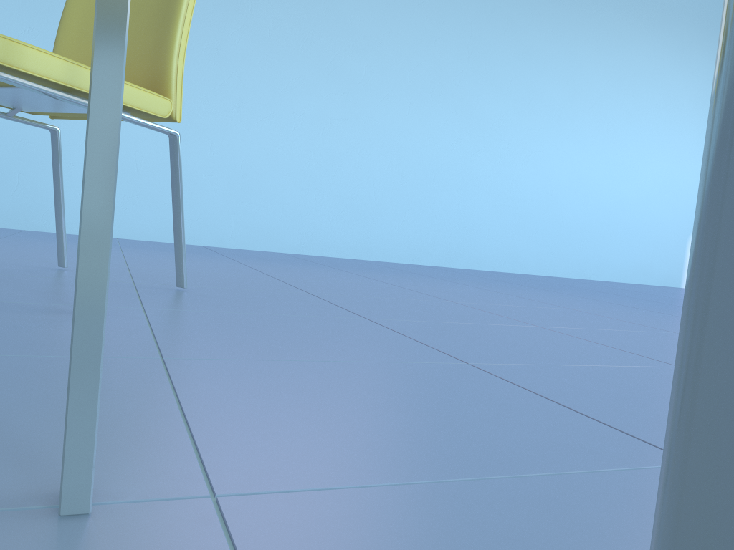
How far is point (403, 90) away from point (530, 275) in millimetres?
1274

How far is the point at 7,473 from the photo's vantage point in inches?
14.5

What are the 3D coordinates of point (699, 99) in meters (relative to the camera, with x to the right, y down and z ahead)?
(2.20, -1.16, 4.20)

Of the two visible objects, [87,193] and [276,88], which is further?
[276,88]

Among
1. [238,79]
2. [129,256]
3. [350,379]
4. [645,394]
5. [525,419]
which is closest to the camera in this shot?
[525,419]

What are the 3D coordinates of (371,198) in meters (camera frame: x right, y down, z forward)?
(0.02, -0.41, 3.40)

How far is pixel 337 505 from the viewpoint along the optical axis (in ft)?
1.22

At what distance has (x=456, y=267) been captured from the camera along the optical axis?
3.61m

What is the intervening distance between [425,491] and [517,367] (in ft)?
1.55

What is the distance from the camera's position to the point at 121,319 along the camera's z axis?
895mm

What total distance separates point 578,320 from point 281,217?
201 cm

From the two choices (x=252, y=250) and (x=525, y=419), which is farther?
(x=252, y=250)

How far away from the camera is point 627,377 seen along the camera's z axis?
0.86 metres

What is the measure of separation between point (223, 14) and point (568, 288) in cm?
207

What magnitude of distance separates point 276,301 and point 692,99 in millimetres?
3908

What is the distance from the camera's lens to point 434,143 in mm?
3483

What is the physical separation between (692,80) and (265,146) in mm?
2907

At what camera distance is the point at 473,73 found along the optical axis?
3.52 m

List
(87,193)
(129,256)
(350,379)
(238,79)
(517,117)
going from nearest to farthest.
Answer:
(87,193), (350,379), (129,256), (238,79), (517,117)

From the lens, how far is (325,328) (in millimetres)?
1008

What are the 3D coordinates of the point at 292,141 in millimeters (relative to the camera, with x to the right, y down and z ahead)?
(-377, -678, 3226)

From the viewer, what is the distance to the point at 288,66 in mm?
3181

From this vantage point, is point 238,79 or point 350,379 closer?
point 350,379
